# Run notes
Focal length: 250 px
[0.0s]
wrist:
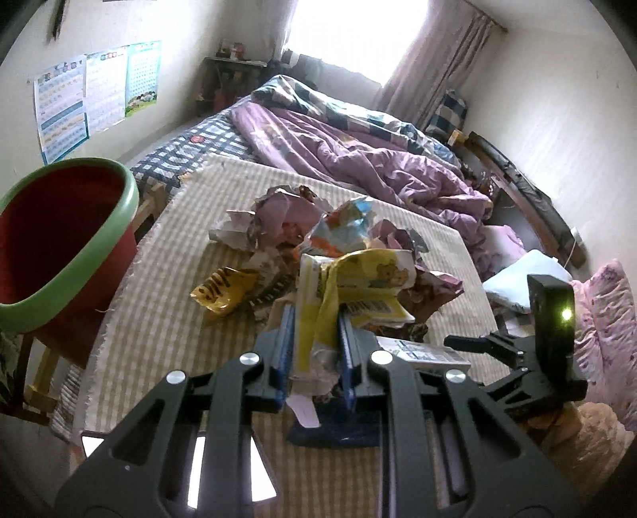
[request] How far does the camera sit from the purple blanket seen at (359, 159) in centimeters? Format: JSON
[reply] {"value_cm": 103.2}
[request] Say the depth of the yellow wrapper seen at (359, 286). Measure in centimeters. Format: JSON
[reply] {"value_cm": 12.2}
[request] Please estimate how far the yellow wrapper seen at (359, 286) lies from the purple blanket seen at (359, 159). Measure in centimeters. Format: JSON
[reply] {"value_cm": 101.6}
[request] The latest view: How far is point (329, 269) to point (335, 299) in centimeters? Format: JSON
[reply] {"value_cm": 1.5}
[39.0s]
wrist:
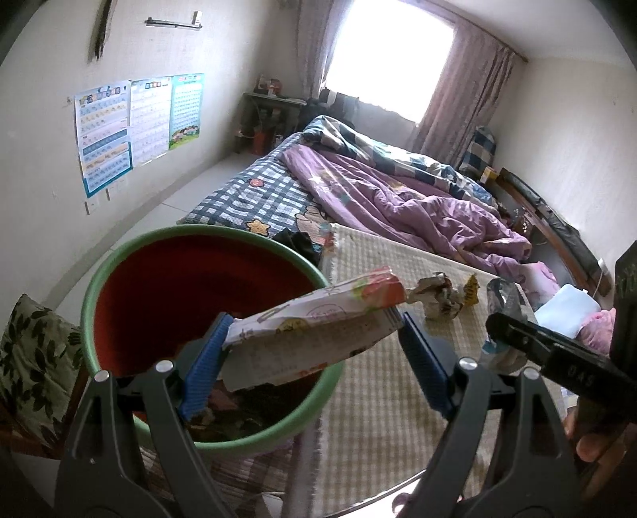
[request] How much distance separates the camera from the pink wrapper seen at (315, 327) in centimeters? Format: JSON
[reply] {"value_cm": 10.3}
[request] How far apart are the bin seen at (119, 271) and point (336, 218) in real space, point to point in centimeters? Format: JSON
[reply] {"value_cm": 97.2}
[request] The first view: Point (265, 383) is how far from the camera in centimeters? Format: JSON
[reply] {"value_cm": 7.0}
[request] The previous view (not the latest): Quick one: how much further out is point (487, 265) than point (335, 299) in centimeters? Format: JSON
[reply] {"value_cm": 87.5}
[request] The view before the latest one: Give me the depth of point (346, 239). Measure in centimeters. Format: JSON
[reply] {"value_cm": 15.8}
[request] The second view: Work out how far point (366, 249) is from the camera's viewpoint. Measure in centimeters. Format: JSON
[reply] {"value_cm": 40.8}
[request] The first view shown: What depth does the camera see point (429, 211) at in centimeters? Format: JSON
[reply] {"value_cm": 105.1}
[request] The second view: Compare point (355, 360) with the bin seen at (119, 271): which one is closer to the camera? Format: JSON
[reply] {"value": "bin seen at (119, 271)"}
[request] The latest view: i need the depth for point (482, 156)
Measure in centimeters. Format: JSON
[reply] {"value_cm": 223.8}
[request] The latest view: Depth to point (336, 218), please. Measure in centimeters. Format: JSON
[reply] {"value_cm": 110.2}
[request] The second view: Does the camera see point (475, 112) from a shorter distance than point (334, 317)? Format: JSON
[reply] {"value": false}
